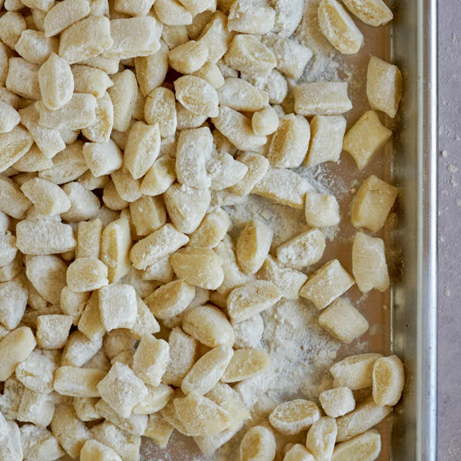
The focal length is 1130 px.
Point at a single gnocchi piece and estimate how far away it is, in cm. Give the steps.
Location: (384, 85)
Edge pixels: (378, 58), (389, 117)
Span in pixels = √((389 − 378)² + (117 − 58)²) = 60 px
Physical span ≈ 2.5 cm
Distance from the camera = focal length × physical span ÷ span in pixels = 1130 × 2.5 ÷ 60 = 47.1 cm
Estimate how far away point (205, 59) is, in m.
0.454
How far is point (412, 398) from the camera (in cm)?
46.8
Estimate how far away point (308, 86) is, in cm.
47.0
